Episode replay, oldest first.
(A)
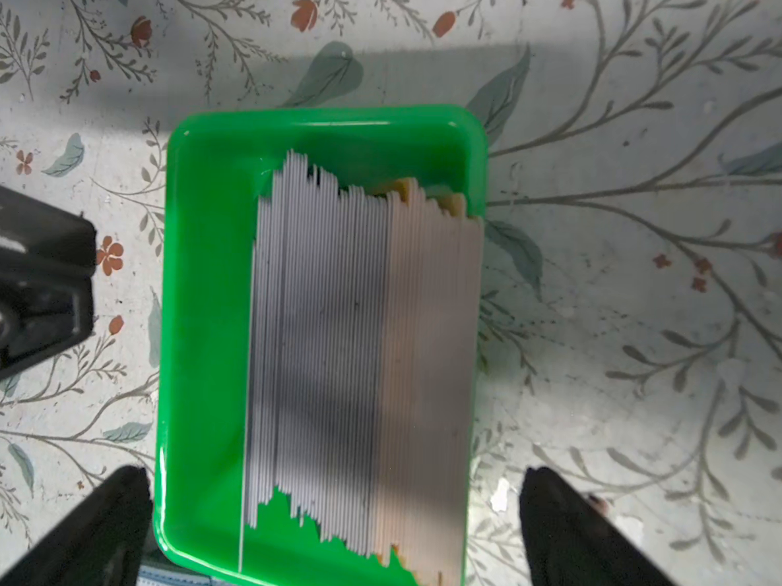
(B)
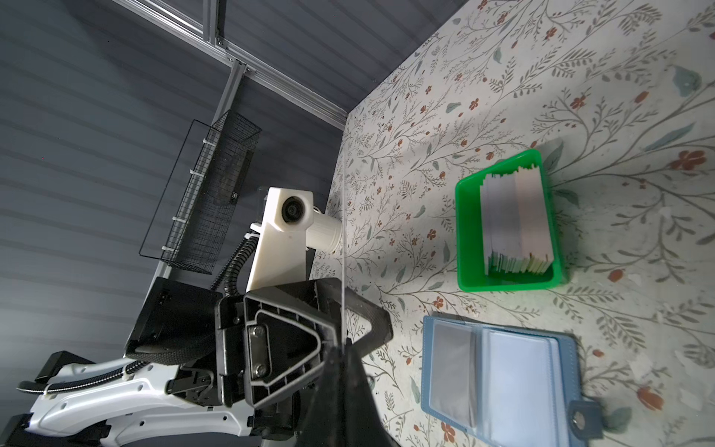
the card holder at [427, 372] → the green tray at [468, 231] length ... 0.171 meters
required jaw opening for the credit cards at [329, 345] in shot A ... 0.059 meters
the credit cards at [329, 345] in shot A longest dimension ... 0.084 meters
